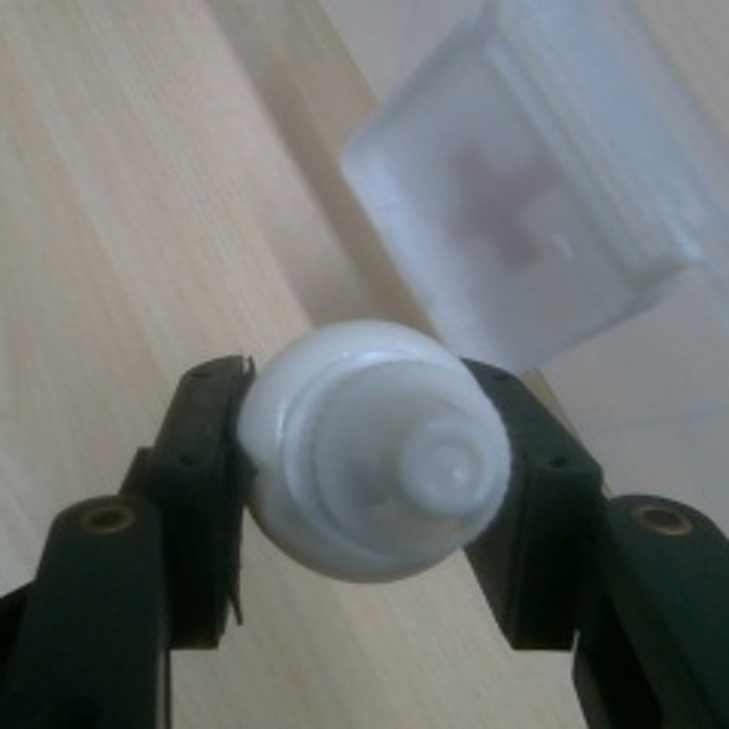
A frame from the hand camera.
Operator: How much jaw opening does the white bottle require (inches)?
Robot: ~1.2 inches.
